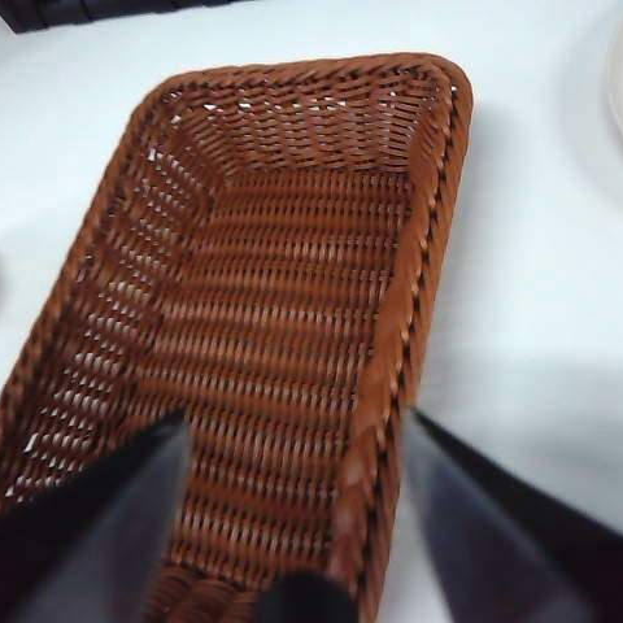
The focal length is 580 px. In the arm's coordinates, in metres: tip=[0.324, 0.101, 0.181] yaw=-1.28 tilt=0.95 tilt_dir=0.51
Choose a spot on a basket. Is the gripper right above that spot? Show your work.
Basket: pixel (403, 299)
Going straight down, the gripper lands at: (360, 501)
Gap right in the picture ≈ 0.021 m
Gap up in the picture ≈ 0.075 m
Picture right, in the arm's axes = (cos(yaw), sin(yaw)) = (cos(-1.28), sin(-1.28)) = (0.287, -0.958)
Picture up, in the arm's axes = (-sin(yaw), cos(yaw)) = (0.958, 0.287)
Move = gap right · picture right + gap up · picture up = 0.021 · (0.287, -0.958) + 0.075 · (0.958, 0.287) = (0.078, 0.001) m
New position = tip + move = (0.324, 0.101) + (0.078, 0.001) = (0.402, 0.102) m
Length of the move = √(0.078² + 0.001²) = 0.078 m
Lined up (within 0.02 m)? 0.078 ≥ 0.02, so no
